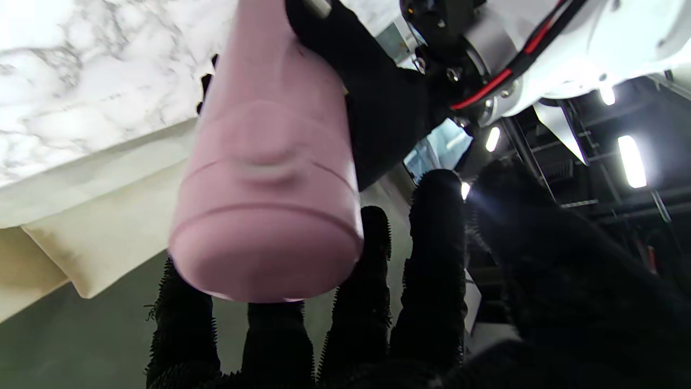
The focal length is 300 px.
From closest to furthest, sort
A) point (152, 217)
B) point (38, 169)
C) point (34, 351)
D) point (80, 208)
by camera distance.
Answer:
point (38, 169), point (34, 351), point (80, 208), point (152, 217)

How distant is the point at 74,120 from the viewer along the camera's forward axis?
1.004 ft

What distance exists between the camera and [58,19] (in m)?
0.189

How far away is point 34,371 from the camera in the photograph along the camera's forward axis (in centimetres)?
39.6

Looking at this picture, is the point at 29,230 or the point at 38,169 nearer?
the point at 38,169

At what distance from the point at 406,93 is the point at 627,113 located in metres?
4.284

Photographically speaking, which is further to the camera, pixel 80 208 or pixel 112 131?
pixel 80 208

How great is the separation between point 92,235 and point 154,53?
384 mm

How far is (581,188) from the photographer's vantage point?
10.792 ft

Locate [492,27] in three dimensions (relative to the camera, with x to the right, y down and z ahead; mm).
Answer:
(96, -105, 180)

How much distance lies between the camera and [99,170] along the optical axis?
518 millimetres

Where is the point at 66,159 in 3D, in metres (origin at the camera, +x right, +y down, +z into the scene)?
(-0.346, -0.049, 0.370)

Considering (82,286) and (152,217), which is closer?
(82,286)

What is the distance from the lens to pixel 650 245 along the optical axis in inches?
108.53

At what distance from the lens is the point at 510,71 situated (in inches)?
7.02

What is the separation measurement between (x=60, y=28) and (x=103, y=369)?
1.629 ft

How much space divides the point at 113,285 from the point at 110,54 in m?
0.423

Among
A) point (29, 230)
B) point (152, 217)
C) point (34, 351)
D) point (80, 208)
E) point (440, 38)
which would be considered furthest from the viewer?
point (152, 217)

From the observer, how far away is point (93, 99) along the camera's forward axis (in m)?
0.294

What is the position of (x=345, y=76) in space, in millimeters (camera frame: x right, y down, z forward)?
(3, -52, 127)

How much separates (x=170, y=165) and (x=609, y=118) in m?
4.270

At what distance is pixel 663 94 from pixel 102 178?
176.05 inches

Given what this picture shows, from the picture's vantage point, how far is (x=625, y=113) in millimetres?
3072
